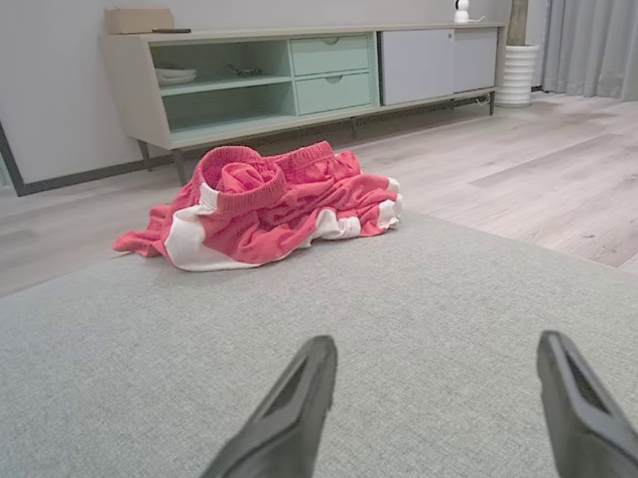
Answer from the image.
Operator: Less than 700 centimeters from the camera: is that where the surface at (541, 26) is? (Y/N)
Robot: Y
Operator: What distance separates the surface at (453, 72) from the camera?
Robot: approximately 269 centimeters
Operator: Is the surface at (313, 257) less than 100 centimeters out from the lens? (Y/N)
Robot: Y
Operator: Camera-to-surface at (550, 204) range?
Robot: approximately 156 centimeters
